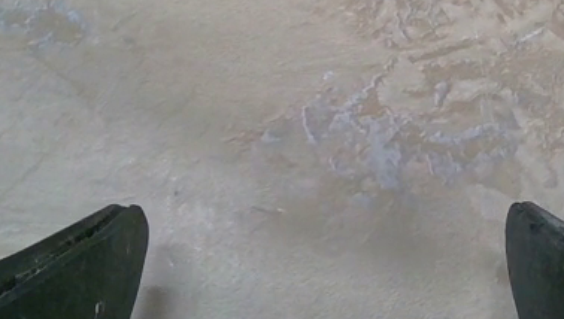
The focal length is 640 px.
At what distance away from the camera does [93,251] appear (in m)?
0.125

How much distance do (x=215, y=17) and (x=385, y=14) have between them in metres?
0.057

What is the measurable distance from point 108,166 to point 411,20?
10.8cm

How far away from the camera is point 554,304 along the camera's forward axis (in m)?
0.111

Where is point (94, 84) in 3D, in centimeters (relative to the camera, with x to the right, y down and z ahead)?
(-5.6, -2.3, 20.2)

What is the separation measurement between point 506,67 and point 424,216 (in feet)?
0.202

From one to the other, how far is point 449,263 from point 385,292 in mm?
21

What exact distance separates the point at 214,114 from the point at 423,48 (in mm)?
72

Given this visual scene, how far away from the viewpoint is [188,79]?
0.203 m

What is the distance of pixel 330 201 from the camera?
188 millimetres

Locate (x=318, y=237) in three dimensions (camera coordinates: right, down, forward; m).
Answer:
(0.011, 0.022, 0.184)

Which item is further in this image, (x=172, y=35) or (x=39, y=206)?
(x=172, y=35)

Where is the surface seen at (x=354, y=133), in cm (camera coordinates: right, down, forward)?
(2.3, -0.8, 19.7)

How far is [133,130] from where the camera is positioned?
196mm

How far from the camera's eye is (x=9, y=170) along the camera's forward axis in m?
0.191

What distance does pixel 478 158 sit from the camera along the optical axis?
0.194m

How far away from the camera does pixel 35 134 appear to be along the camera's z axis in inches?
7.68

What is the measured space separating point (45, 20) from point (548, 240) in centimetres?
16.8

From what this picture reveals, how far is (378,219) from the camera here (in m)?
0.186
